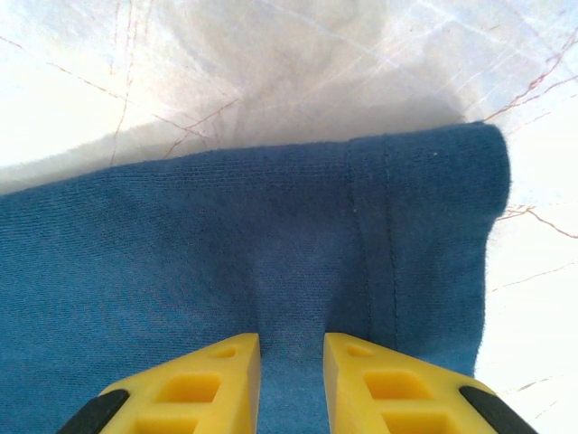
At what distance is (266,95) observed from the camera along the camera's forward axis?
7.3 centimetres

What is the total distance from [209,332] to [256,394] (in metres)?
0.021

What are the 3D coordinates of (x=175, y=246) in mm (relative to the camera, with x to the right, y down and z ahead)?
(-26, 7, 85)

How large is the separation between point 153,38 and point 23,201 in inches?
1.89

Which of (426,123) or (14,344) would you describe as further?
(14,344)

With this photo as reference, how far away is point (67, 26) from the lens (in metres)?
0.069

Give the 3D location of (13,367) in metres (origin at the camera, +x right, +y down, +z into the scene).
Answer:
(-0.085, 0.047, 0.110)

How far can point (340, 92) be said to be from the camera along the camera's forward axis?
7.3cm

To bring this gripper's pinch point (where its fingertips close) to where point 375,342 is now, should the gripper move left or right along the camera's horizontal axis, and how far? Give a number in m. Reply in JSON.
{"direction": "right", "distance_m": 0.022}

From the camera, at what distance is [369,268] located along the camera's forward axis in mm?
81

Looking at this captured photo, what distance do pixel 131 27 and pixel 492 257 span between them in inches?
3.87

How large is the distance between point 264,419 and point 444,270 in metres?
0.075

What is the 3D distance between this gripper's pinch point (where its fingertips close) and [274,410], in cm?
3.0

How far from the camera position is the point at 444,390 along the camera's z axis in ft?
0.202

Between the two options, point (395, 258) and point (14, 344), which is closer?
point (395, 258)

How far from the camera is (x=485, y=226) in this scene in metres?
0.074

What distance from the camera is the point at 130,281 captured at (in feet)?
0.296

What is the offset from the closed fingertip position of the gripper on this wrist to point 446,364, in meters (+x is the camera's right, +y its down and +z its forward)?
(0.042, 0.004, 0.002)

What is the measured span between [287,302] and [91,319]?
2.19 inches

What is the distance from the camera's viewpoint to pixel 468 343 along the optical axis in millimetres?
92

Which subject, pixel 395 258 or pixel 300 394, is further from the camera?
pixel 300 394

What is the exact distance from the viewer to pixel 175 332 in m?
0.096

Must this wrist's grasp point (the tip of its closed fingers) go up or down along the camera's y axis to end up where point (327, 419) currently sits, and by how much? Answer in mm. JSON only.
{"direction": "down", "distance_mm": 28}

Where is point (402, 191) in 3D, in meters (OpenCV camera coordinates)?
(0.023, -0.005, 0.069)

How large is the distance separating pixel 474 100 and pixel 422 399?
0.059 meters
